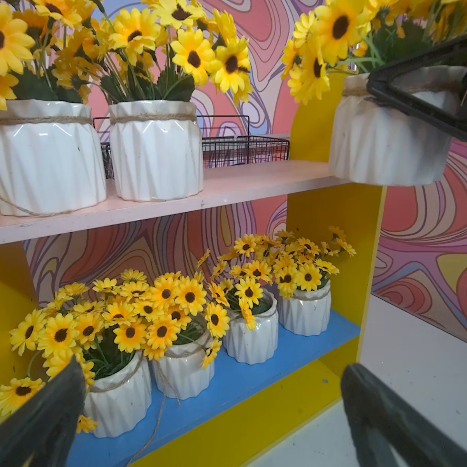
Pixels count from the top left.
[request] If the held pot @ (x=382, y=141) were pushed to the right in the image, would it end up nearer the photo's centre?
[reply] no
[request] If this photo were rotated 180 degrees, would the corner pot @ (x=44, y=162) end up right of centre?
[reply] yes
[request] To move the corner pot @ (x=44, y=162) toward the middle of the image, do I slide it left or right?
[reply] right
